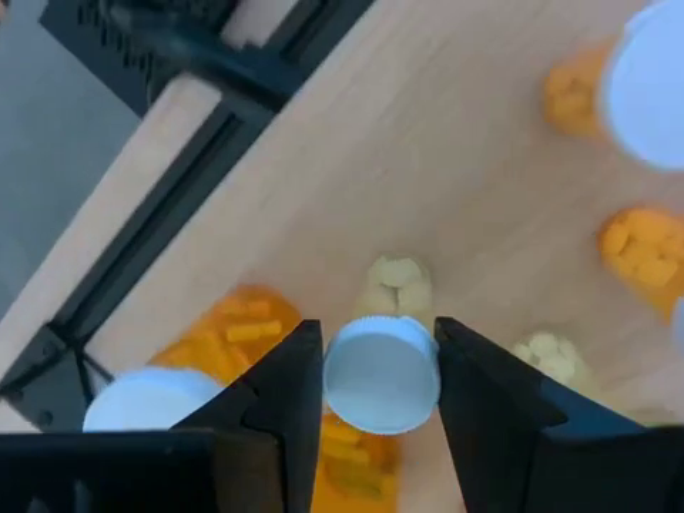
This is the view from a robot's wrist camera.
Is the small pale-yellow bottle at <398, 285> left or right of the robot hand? Right.
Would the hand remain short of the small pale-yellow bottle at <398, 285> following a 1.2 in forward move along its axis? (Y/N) Y.
